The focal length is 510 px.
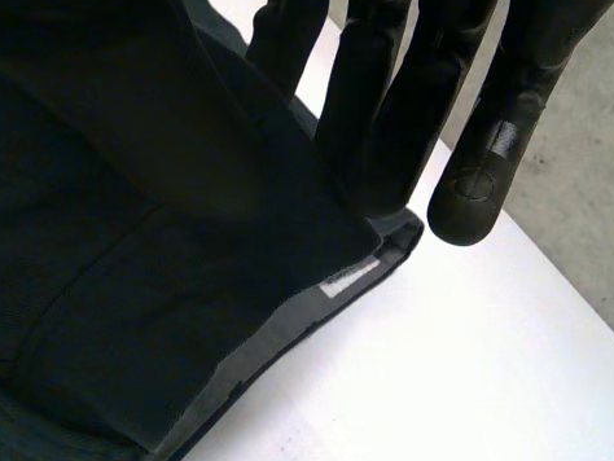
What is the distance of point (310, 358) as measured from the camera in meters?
0.27

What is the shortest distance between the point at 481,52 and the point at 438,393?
514 millimetres

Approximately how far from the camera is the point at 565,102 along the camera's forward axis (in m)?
0.64

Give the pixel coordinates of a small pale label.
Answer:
(349, 276)

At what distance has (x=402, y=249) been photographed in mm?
406

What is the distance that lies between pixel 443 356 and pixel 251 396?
167 millimetres

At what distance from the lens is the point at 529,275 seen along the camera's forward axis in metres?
0.58

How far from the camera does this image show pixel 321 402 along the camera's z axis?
0.835ft

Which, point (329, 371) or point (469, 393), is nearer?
point (329, 371)

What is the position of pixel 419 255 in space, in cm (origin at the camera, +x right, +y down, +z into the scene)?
(9.5, 2.1, 43.2)

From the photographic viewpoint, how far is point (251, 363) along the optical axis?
0.24m

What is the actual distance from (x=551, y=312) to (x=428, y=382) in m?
0.29

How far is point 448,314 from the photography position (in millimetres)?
395

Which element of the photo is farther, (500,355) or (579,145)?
(579,145)

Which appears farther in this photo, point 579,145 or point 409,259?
point 579,145

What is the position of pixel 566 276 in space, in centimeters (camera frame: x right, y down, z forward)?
(34.5, 6.1, 67.6)

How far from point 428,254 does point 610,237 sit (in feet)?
1.12

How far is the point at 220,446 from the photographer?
206 mm
